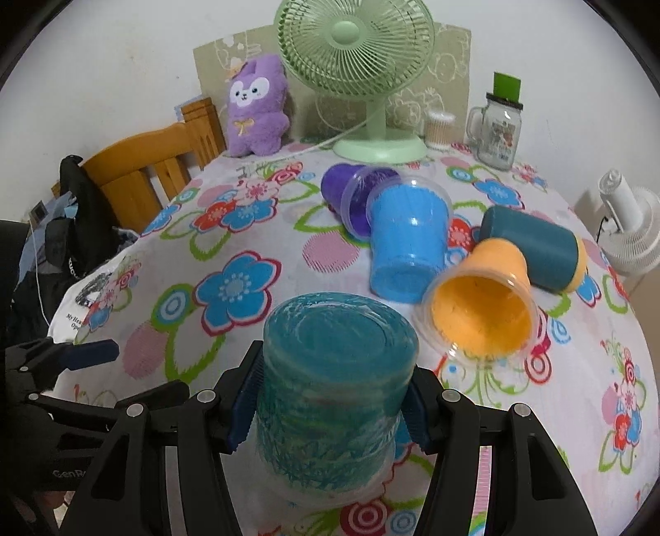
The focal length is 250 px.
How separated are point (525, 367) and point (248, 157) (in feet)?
1.785

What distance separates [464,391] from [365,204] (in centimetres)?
16.9

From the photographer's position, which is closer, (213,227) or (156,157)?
(213,227)

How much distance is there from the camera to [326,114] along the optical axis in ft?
1.517

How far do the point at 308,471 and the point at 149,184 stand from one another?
0.846 meters

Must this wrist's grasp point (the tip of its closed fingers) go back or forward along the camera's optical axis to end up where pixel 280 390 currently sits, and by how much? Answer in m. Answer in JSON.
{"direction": "back", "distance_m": 0.050}

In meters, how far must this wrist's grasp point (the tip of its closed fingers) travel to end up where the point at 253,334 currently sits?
0.082

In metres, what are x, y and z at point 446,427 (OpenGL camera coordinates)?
(0.037, -0.046, -0.064)

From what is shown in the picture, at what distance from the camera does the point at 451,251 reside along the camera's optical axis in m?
0.226

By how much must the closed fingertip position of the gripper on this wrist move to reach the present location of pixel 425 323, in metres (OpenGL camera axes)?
(0.071, 0.005, -0.049)

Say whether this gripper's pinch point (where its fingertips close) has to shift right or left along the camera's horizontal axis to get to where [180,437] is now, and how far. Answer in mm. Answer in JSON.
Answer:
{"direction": "left", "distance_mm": 43}

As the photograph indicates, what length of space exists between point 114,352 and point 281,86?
0.489 m

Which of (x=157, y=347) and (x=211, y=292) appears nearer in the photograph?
(x=157, y=347)

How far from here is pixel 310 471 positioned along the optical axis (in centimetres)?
7.9

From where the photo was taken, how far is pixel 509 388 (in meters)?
0.134

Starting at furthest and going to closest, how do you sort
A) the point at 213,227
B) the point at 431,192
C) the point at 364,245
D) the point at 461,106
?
the point at 461,106 → the point at 213,227 → the point at 364,245 → the point at 431,192

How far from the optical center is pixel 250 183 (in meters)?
0.356

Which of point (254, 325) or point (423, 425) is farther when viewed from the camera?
point (254, 325)

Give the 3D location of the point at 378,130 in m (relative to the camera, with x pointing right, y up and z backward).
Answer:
(0.088, 0.267, -0.383)

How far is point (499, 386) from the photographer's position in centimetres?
13.7

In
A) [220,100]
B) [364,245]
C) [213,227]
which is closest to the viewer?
[364,245]

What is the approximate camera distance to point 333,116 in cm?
46.4

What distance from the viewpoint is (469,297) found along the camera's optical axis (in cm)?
17.6

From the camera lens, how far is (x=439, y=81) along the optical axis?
0.363 m

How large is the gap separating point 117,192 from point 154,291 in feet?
2.319

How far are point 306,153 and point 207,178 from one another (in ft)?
0.626

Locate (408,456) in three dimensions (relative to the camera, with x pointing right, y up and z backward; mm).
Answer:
(47, -103, -119)
